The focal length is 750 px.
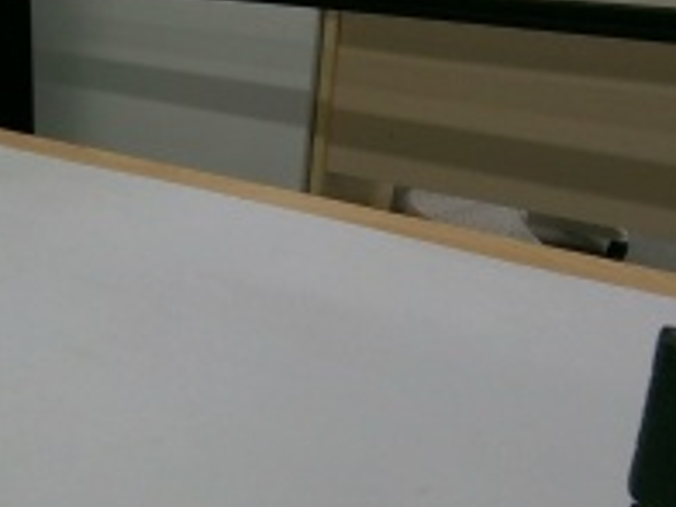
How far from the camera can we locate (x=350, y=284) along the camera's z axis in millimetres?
404

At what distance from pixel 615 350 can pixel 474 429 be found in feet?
0.354

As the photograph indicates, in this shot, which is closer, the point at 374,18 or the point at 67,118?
the point at 374,18

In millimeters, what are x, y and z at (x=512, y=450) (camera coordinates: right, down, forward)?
(63, 73, 285)

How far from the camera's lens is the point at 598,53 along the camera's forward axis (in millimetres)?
1381

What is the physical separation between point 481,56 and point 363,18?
23.6cm

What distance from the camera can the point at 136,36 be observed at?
166.0 centimetres

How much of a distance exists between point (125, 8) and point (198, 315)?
1.475 meters

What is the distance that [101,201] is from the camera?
479mm

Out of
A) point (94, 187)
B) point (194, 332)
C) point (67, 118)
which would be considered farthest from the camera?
point (67, 118)

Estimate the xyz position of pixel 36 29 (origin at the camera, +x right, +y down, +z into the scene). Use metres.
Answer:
(-0.727, -0.543, 1.749)

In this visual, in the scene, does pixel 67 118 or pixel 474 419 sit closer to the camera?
pixel 474 419

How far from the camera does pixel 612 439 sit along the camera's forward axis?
0.300 metres

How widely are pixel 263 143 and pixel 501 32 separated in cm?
51.3

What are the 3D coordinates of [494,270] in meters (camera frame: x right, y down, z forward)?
(0.085, 0.011, 0.441)

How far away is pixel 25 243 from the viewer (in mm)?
408

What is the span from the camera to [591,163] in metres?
1.451

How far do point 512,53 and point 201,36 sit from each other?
0.628 meters

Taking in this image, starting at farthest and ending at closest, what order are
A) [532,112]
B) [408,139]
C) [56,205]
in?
[408,139] → [532,112] → [56,205]

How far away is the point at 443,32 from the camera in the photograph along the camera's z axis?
146.0 centimetres

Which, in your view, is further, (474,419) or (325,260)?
(325,260)

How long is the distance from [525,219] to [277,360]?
5.946ft

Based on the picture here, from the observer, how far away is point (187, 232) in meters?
0.444
